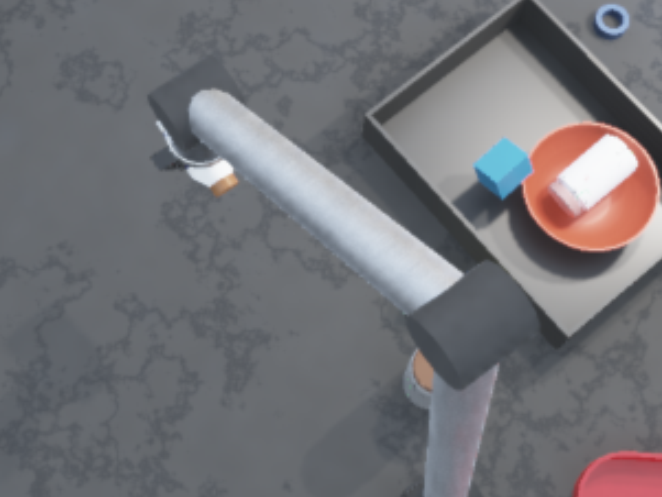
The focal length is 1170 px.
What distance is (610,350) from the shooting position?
1568 millimetres

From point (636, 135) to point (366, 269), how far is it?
0.914 metres

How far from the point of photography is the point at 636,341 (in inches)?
61.91

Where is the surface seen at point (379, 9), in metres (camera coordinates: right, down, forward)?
(0.070, -0.349, 1.714)

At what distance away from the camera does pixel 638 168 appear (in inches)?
63.38

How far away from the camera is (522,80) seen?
1.682 metres

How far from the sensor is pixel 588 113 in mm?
1669

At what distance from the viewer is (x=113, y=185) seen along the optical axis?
162.1cm

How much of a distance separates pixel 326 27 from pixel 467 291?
994 mm

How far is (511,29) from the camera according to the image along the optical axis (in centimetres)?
170.6

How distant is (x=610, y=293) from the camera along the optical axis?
1.589 metres

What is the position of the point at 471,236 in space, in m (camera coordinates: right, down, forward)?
(0.185, -0.016, 1.547)

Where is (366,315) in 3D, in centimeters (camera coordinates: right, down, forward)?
(4.7, 9.0, 157.4)

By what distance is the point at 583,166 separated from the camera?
5.149ft
